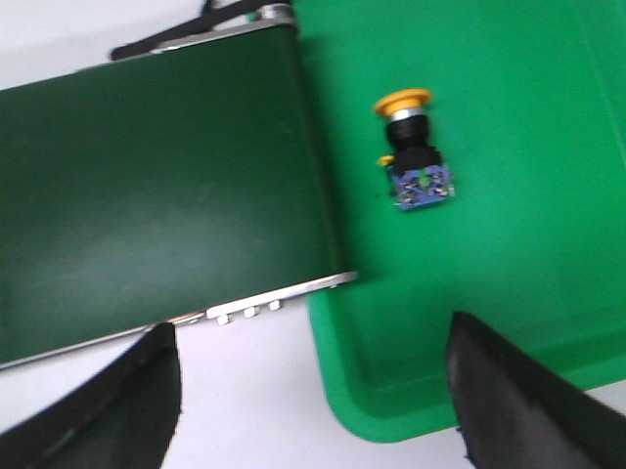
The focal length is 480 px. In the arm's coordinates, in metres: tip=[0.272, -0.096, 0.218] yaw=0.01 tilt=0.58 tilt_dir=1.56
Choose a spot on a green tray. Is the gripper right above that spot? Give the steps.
Green tray: at (524, 251)
Going straight down, the gripper lands at: (315, 341)
Gap right in the picture ~ 0.141 m
Gap up in the picture ~ 0.057 m
Picture right, in the arm's axes = (cos(yaw), sin(yaw)) = (cos(0.01), sin(0.01)) = (1.000, 0.010)
Picture up, in the arm's axes = (-sin(yaw), cos(yaw)) = (-0.010, 1.000)
Move = gap right * picture right + gap up * picture up = 0.141 * (1.000, 0.010) + 0.057 * (-0.010, 1.000) = (0.140, 0.058) m
Target = tip + move = (0.272, -0.096) + (0.140, 0.058) = (0.412, -0.038) m
Length of the move = sqrt(0.140**2 + 0.058**2) = 0.152 m
Lined up (within 0.02 m)? 0.152 >= 0.02, so no
